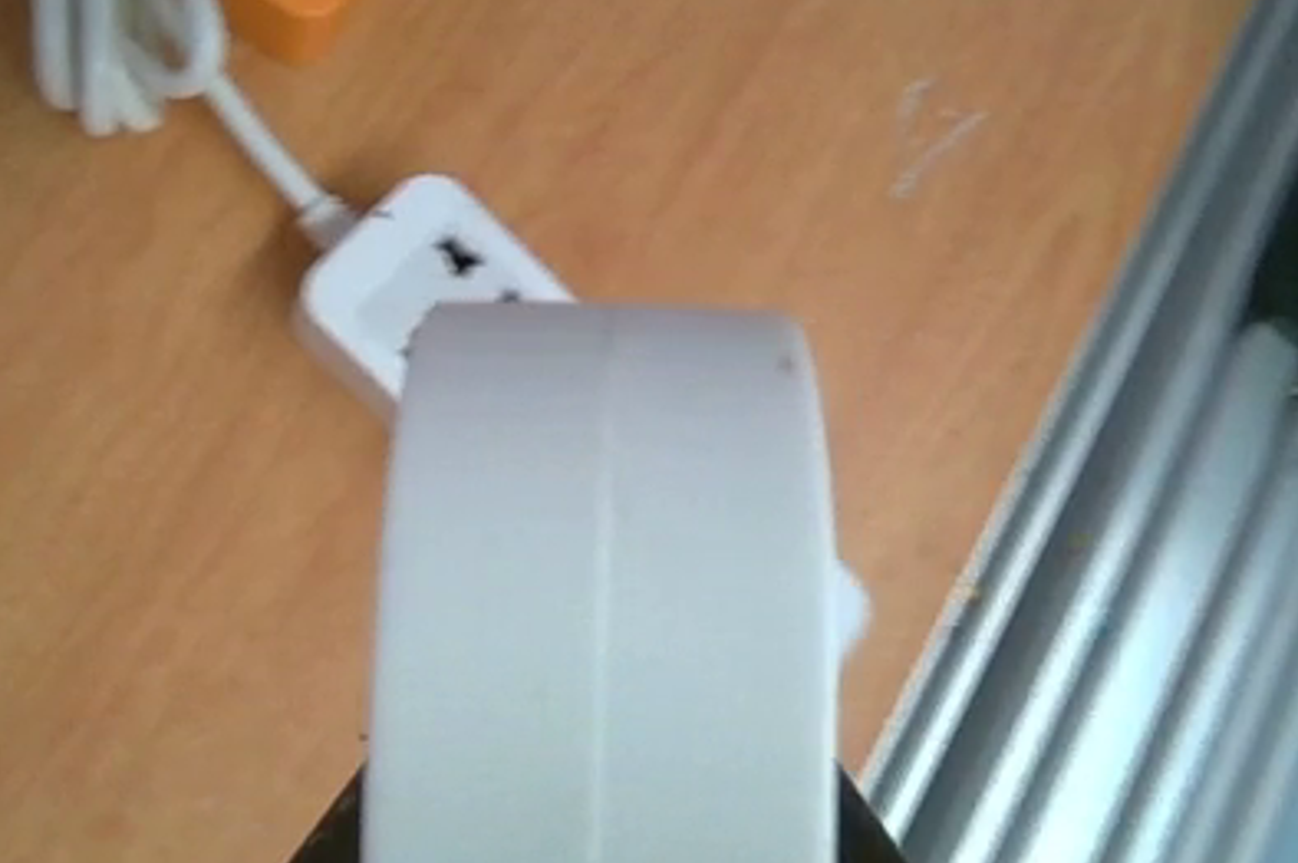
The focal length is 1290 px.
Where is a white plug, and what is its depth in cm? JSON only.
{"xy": [429, 248], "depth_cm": 30.5}
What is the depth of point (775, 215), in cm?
36.9
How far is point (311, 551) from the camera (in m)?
0.313
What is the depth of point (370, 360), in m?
0.296
